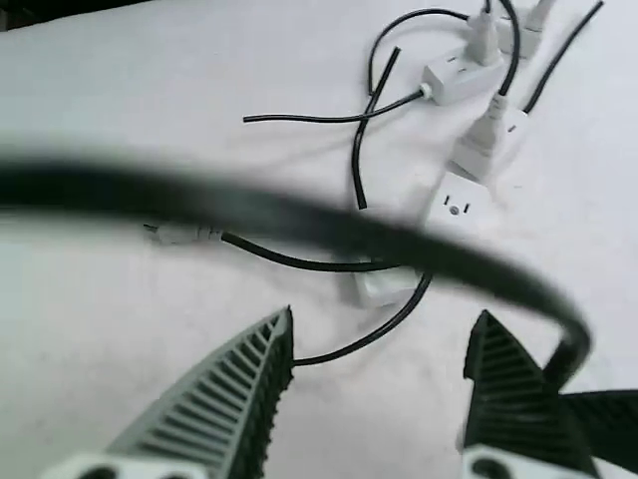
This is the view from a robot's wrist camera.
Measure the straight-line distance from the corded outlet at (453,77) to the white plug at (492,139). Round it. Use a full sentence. The Euclidean distance from the corded outlet at (453,77) to the white plug at (492,139) measures 5 centimetres.
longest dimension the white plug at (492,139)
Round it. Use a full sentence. At its longest, the white plug at (492,139) measures roughly 5 centimetres.
